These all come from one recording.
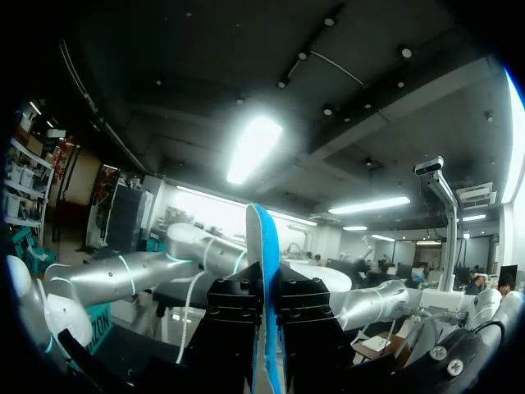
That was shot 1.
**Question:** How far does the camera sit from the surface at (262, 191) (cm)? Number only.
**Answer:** 514

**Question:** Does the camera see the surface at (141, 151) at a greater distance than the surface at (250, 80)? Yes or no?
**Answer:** yes

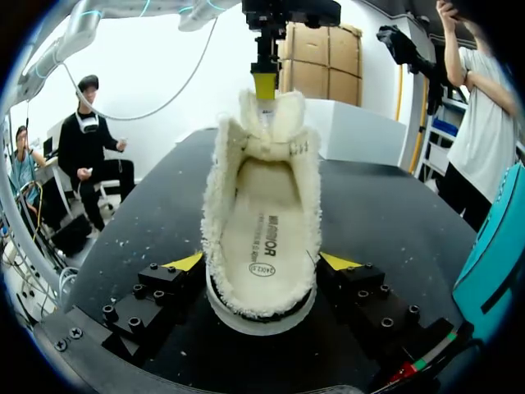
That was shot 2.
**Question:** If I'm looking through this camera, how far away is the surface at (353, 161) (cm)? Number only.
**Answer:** 40

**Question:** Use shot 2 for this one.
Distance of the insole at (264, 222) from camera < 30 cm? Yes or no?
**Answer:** yes

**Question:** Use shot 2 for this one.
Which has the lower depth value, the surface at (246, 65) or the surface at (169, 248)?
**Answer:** surface at (169, 248)

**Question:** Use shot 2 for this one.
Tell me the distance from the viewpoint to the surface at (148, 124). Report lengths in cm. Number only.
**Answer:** 133

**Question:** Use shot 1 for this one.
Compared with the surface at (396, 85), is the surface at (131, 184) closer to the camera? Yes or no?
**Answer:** no

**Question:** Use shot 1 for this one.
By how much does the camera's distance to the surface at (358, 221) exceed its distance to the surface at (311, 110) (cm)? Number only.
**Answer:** 400

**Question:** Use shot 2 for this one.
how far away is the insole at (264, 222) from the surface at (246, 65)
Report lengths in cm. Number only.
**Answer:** 156

